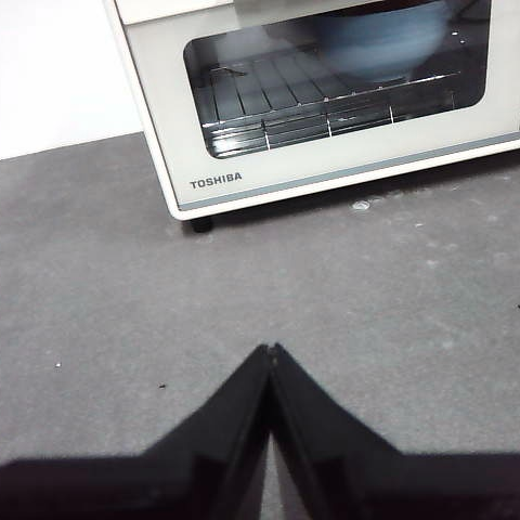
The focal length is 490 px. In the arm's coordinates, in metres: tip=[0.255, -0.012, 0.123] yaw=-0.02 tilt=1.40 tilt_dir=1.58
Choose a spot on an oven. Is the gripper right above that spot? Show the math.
Oven: pixel (347, 107)
Where the gripper would land: below the picture
Error right in the picture ≈ 0.059 m
Error up in the picture ≈ 0.287 m
Picture right, in the arm's axes = (cos(yaw), sin(yaw)) = (cos(-0.02), sin(-0.02)) = (1.000, -0.020)
Picture up, in the arm's axes = (-sin(yaw), cos(yaw)) = (0.020, 1.000)
Move = error right × picture right + error up × picture up = 0.059 × (1.000, -0.020) + 0.287 × (0.020, 1.000) = (0.065, 0.286) m
Target = tip + move = (0.255, -0.012) + (0.065, 0.286) = (0.320, 0.274) m
Distance to move = √(0.065² + 0.286²) = 0.293 m
Lined up (within 0.02 m)? 0.293 ≥ 0.02, so no
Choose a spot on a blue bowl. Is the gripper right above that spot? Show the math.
Blue bowl: pixel (384, 33)
Where the gripper would land: below the picture
Error right in the picture ≈ 0.090 m
Error up in the picture ≈ 0.291 m
Picture right, in the arm's axes = (cos(yaw), sin(yaw)) = (cos(-0.02), sin(-0.02)) = (1.000, -0.020)
Picture up, in the arm's axes = (-sin(yaw), cos(yaw)) = (0.020, 1.000)
Move = error right × picture right + error up × picture up = 0.090 × (1.000, -0.020) + 0.291 × (0.020, 1.000) = (0.096, 0.289) m
Target = tip + move = (0.255, -0.012) + (0.096, 0.289) = (0.351, 0.277) m
Distance to move = √(0.096² + 0.289²) = 0.305 m
Lined up (within 0.02 m)? 0.305 ≥ 0.02, so no
